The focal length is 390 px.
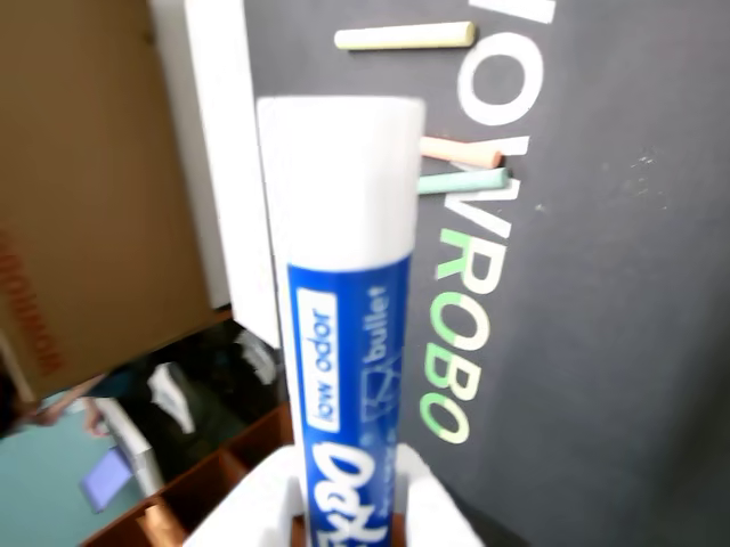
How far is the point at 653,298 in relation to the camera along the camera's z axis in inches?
6.73

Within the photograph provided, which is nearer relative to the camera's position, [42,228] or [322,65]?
[322,65]

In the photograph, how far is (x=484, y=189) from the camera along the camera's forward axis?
0.204m

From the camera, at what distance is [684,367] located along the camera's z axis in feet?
0.562

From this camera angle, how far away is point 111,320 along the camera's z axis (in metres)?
0.425

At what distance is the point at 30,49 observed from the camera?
12.08 inches

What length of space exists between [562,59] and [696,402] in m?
0.159

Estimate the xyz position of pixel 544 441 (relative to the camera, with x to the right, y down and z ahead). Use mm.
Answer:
(106, 95, 232)

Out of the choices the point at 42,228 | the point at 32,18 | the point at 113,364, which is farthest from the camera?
the point at 113,364

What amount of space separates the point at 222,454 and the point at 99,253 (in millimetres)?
1303

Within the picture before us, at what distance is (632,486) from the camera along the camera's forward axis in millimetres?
205

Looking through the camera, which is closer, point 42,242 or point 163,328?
point 42,242

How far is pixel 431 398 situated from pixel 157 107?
37.6cm

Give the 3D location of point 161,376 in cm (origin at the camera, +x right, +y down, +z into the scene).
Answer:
(-68.0, 33.0, 134.2)

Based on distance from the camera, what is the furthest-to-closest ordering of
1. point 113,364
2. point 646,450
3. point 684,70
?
1. point 113,364
2. point 646,450
3. point 684,70

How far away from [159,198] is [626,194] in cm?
41.8

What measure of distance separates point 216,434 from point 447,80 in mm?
1854

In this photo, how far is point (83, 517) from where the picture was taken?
5.617ft

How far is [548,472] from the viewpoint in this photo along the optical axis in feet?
0.780

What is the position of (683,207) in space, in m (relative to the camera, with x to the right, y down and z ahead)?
(0.125, -0.028, 0.154)

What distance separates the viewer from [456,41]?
0.180 meters

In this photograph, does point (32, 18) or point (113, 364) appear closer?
point (32, 18)
